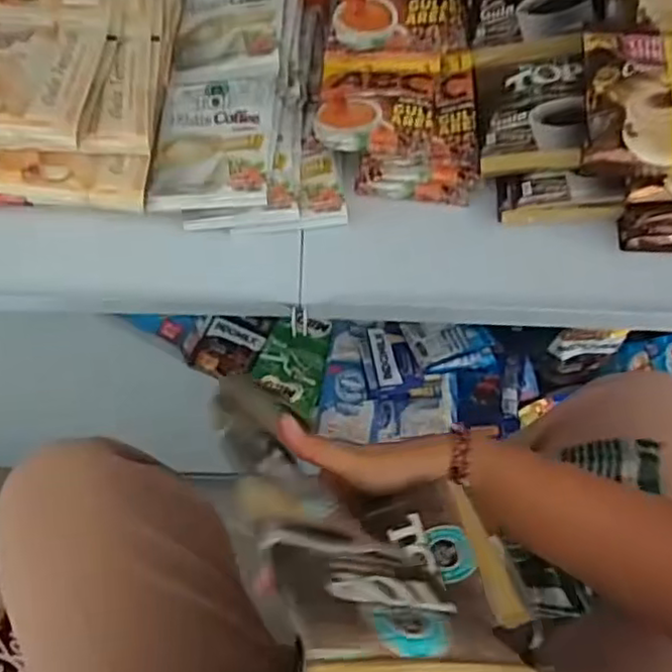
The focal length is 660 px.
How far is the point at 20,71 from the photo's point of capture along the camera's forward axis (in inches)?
17.13

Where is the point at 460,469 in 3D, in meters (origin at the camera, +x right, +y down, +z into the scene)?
(0.075, 0.081, 0.398)

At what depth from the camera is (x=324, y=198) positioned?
0.483 meters

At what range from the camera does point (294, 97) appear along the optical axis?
0.498 meters

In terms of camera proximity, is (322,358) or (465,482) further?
(322,358)

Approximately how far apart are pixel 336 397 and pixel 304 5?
0.438 m

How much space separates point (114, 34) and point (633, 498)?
451mm

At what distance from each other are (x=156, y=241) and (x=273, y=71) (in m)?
0.262

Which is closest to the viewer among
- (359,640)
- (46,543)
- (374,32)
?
(359,640)

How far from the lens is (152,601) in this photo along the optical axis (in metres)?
0.447

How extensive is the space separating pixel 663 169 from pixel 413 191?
0.164 metres

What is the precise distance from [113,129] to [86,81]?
3.6cm

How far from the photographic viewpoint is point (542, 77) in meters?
0.472

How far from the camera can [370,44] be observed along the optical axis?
19.62 inches

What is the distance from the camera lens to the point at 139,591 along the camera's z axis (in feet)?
1.466

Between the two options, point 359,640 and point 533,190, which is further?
point 533,190

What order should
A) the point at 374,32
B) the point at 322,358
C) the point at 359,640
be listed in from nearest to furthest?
the point at 359,640
the point at 374,32
the point at 322,358

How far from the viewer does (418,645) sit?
0.230m

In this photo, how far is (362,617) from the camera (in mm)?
231

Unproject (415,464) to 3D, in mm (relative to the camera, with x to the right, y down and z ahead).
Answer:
(47, 78, 398)

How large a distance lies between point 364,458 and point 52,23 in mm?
371

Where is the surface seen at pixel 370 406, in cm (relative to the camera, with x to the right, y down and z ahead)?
(4.2, 8.7, 81.0)

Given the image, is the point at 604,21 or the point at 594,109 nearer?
the point at 594,109
